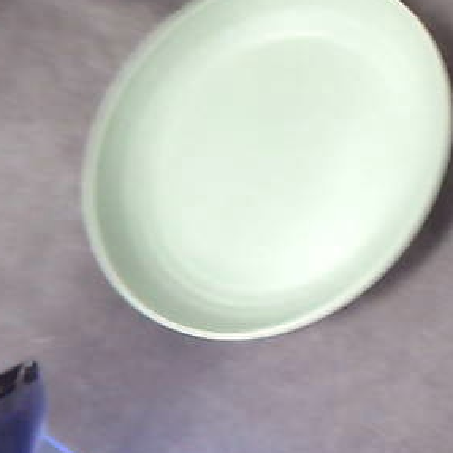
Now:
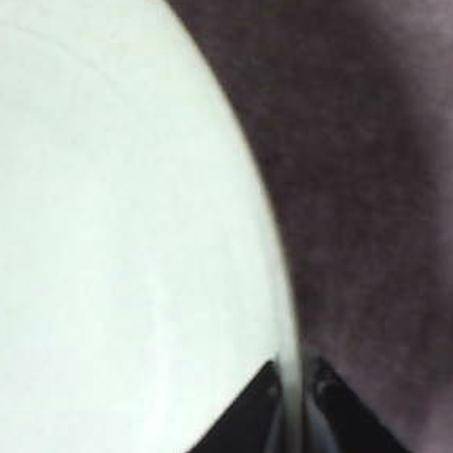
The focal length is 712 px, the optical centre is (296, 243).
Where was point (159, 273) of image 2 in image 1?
[333, 157]
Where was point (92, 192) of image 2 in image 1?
[305, 125]
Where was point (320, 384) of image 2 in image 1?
on the gripper
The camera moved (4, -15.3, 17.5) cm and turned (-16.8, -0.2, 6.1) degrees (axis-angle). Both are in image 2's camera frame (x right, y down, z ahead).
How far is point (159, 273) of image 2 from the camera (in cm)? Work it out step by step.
Same point in image 1: (333, 157)
Lens distortion: small
Corrected for the turn = (333, 157) rotated by (16.8, 0.2, -6.1) degrees = (317, -73)
Parallax in y = -73 - 273 = -346 px
Pixels from centre = -73 - 243 = -316 px
Depth = (focal length * move down - pixels from centre * move ahead) / parallax = (712 * (-15.3) - (-316) * 17.5) / (-346) = (-10893.6 - (-5530)) / (-346) = -5363.6 / (-346) = 15.5 cm
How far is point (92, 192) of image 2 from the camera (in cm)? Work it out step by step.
Same point in image 1: (305, 125)
Lens distortion: small
Corrected for the turn = (305, 125) rotated by (16.8, 0.2, -6.1) degrees = (283, -108)
Parallax in y = -108 - 192 = -300 px
Pixels from centre = -108 - 243 = -351 px
Depth = (focal length * move down - pixels from centre * move ahead) / parallax = (712 * (-15.3) - (-351) * 17.5) / (-300) = (-10893.6 - (-6142.5)) / (-300) = -4751.1 / (-300) = 15.8 cm
